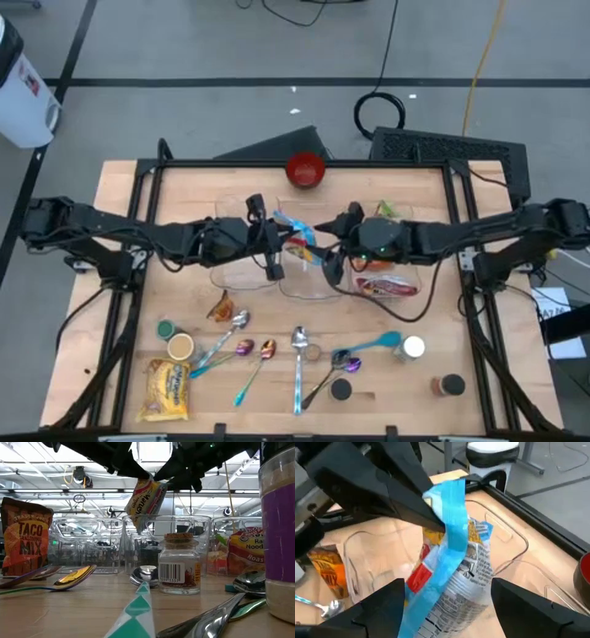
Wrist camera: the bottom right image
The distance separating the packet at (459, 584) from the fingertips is 0.007 m.
